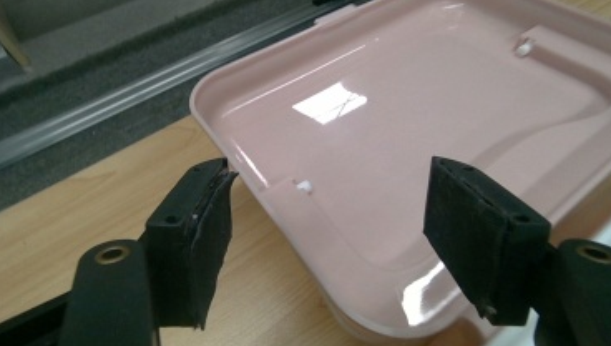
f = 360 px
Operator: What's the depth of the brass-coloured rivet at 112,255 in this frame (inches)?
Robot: Around 2.6 inches.
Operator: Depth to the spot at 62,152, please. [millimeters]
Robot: Around 966 millimeters.
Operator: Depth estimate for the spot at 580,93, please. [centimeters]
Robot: Around 20.3 centimeters.
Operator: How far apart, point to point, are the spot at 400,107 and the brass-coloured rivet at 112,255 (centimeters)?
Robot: Around 17.2 centimeters.
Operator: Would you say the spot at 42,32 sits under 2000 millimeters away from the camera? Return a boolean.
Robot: True
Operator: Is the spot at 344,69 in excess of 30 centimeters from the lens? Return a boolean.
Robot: False
